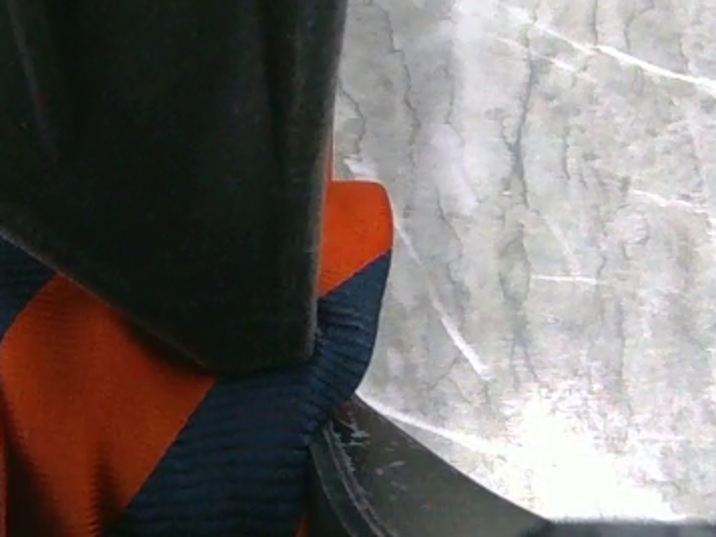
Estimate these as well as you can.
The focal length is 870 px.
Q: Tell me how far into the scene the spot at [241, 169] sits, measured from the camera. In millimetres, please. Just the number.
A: 81
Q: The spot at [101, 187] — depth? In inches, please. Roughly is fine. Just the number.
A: 3
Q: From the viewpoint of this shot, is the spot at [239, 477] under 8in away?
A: yes
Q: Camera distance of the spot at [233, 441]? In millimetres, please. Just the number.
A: 101
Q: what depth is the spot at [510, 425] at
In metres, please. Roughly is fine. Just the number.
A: 0.16
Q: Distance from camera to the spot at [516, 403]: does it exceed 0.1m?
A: yes
